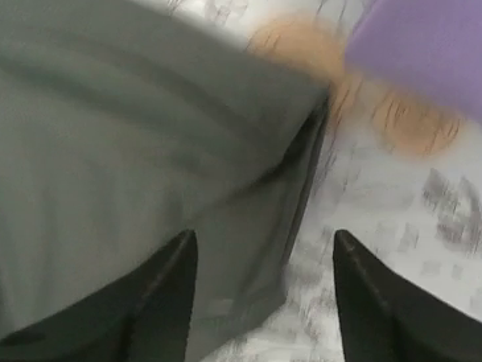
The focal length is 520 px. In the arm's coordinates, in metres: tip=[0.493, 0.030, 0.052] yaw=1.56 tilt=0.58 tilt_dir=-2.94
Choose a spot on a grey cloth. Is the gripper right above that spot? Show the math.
Grey cloth: pixel (44, 126)
Spot straight below the gripper: (278, 201)
Offset right in the image ~ -0.085 m
Offset up in the image ~ 0.024 m
Image right, in the arm's axes = (cos(yaw), sin(yaw)) = (cos(1.56), sin(1.56)) = (0.011, 1.000)
Image up, in the arm's axes = (-sin(yaw), cos(yaw)) = (-1.000, 0.011)
Move = offset right * image right + offset up * image up = -0.085 * (0.011, 1.000) + 0.024 * (-1.000, 0.011) = (-0.025, -0.085) m
Target = tip + move = (0.493, 0.030) + (-0.025, -0.085) = (0.468, -0.055) m
Distance to move = sqrt((-0.025)**2 + (-0.085)**2) = 0.089 m
Lined up (within 0.02 m)? 0.089 >= 0.02, so no
